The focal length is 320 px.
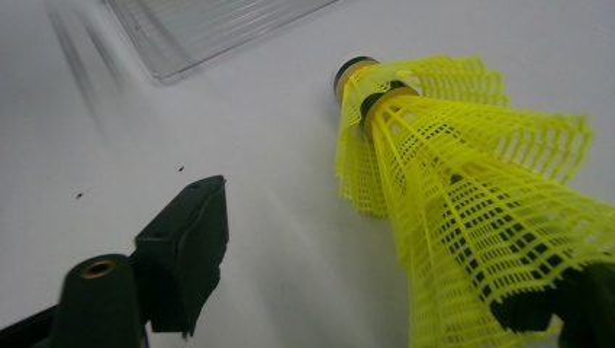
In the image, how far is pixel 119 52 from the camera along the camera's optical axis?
8.51 inches

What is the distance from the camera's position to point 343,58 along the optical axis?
19.1 cm

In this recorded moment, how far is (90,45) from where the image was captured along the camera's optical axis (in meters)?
0.224

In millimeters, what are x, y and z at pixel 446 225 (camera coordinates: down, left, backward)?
(12, -31, -71)

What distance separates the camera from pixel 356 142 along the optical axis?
11.3cm

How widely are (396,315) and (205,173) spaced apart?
102 mm

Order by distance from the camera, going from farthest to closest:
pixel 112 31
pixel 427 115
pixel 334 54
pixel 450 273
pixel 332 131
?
pixel 112 31 > pixel 334 54 > pixel 332 131 > pixel 427 115 > pixel 450 273

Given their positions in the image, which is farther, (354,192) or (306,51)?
(306,51)

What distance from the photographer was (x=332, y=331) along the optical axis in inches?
4.18

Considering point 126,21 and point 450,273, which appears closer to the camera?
point 450,273

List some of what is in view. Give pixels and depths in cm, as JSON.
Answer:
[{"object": "shuttlecocks", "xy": [464, 196], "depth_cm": 7.1}]

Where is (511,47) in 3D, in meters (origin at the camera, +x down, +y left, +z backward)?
(-0.076, -0.122, -0.187)

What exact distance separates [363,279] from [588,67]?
17.5 centimetres

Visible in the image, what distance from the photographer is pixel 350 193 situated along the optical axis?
13.2 centimetres

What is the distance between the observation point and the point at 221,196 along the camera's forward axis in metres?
0.090

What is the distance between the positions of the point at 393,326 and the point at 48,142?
0.635 feet

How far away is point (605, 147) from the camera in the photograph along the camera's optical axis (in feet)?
0.463
